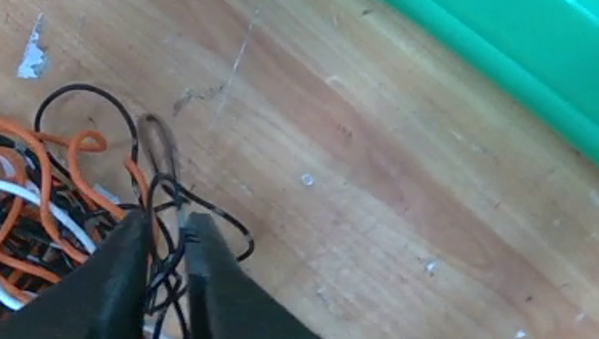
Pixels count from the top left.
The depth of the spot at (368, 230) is 18.9 cm.
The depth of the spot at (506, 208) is 19.1 cm.
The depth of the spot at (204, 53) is 18.2 cm.
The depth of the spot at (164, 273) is 17.6 cm.
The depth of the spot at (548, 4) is 14.3 cm.
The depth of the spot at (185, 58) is 18.2 cm.
